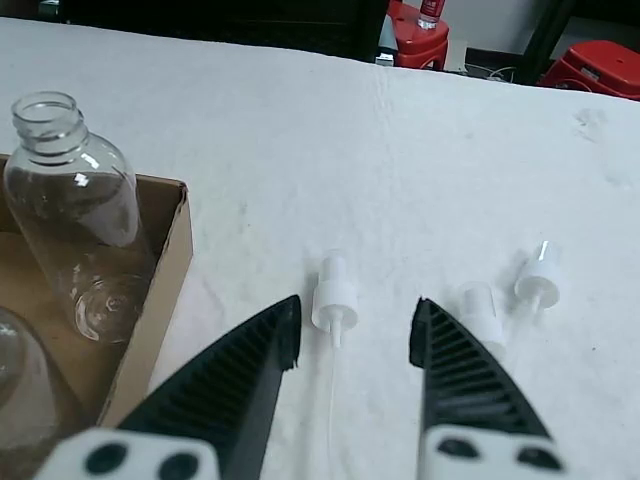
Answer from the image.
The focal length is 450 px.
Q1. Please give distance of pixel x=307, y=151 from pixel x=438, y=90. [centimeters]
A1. 17.6cm

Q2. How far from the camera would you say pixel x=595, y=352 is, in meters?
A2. 0.269m

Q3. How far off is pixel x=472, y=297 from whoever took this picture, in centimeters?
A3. 27.2cm

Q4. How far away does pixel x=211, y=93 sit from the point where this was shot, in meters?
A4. 0.386m

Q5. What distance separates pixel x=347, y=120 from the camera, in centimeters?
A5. 39.0cm

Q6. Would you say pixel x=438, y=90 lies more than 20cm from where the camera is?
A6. yes

